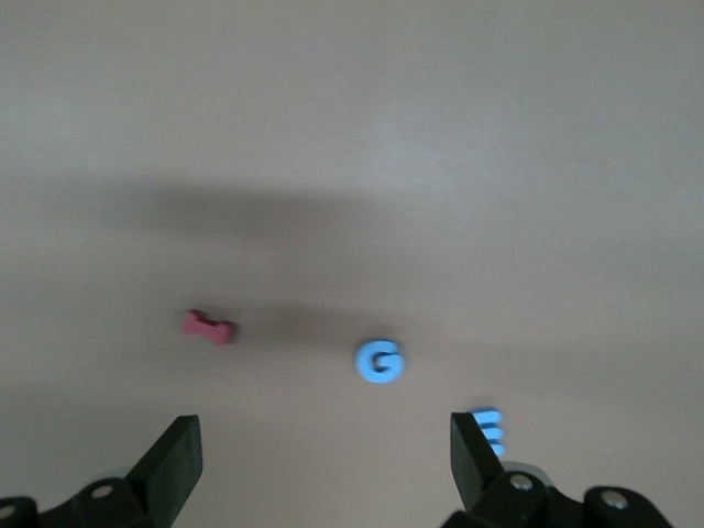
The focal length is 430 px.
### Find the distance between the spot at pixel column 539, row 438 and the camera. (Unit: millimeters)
roughly 320 mm

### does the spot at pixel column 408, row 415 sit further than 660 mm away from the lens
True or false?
false

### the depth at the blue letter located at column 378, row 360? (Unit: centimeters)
roughly 30.1 cm

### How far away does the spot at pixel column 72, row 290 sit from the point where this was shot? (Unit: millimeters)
roughly 300 mm

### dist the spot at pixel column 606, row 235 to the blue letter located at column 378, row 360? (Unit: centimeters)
roughly 18.0 cm

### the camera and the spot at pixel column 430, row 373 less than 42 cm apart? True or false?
true

